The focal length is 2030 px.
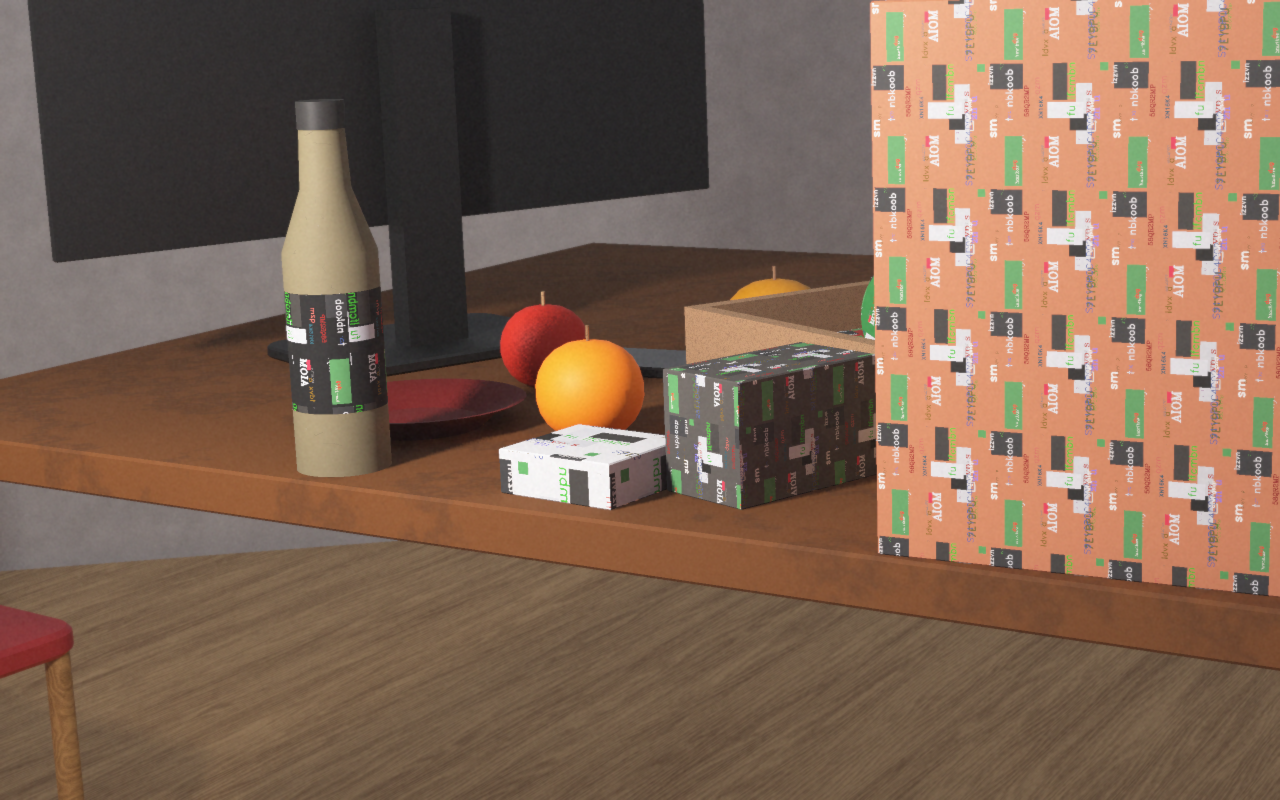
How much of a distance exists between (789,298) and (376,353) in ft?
1.042

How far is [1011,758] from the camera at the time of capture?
295.6 cm

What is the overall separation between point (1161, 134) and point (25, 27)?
3.372 metres

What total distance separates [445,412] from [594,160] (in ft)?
1.366

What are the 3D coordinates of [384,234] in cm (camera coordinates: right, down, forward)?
(-51.9, -33.6, 411.5)

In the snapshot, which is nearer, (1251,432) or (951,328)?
(1251,432)

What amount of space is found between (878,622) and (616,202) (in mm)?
1097

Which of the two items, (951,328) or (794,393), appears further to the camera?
(794,393)

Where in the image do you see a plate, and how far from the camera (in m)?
(445, 405), 1.440 m

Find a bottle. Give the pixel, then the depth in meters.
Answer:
[333,309], 1.241 meters

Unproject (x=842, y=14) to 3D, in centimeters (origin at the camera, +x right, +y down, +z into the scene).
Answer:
(41.7, -79.4, 417.1)

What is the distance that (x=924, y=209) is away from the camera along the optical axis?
1.001 meters

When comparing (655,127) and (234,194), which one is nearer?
(234,194)

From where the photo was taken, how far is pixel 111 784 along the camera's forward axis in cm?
298.8

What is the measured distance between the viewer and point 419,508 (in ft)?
3.964

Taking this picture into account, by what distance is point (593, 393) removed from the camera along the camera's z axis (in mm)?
1299

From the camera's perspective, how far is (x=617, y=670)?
339.7cm

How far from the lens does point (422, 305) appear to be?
1653mm

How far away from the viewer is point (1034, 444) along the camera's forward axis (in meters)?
0.998
